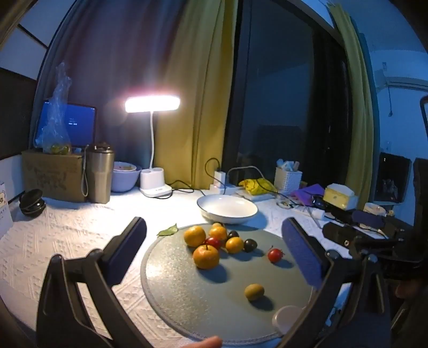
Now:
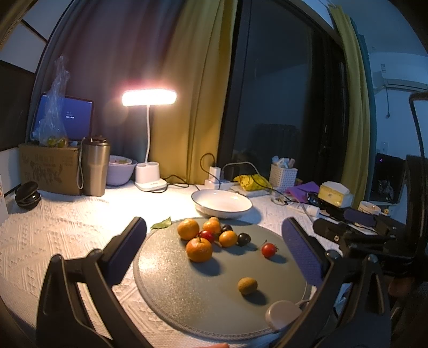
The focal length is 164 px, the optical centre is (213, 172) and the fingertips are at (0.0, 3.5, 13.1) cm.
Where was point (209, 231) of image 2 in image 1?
[216, 238]
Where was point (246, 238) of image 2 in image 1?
[253, 244]
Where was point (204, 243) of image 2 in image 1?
[211, 250]
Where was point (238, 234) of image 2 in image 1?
[245, 240]
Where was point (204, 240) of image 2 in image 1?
[211, 247]
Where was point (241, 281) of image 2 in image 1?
[248, 288]
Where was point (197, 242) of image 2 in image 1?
[204, 250]
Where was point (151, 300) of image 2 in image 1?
[159, 308]
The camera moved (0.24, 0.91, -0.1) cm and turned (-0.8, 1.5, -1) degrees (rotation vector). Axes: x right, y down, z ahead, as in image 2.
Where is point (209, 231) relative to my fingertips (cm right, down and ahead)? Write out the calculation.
Same point in image 1: (216, 238)
Lens distortion: small
With the camera's turn undone = (216, 238) rotated by (0.8, -1.5, 1) degrees = (211, 235)
Parallax in y = 235 − 231 = 4 px, too small to triangulate
Depth ≈ 29.9 cm
Right of the camera ≈ -0.6 cm
Down from the camera ≈ 11.3 cm
From the fingertips = (right, down, depth) − fingertips = (-0.6, 11.3, 29.9) − (0.0, 3.5, 13.1) = (-0.6, 7.8, 16.8) cm
Between the fingers? no
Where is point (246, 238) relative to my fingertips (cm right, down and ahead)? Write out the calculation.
Same point in image 1: (253, 244)
Lens distortion: small
With the camera's turn undone = (253, 244) rotated by (0.8, -1.5, 1) degrees = (247, 242)
Parallax in y = 242 − 238 = 4 px, too small to triangulate
Depth ≈ 30.2 cm
Right of the camera ≈ 6.7 cm
Down from the camera ≈ 13.0 cm
From the fingertips = (right, down, depth) − fingertips = (6.7, 13.0, 30.2) − (0.0, 3.5, 13.1) = (6.7, 9.5, 17.1) cm
Between the fingers? no
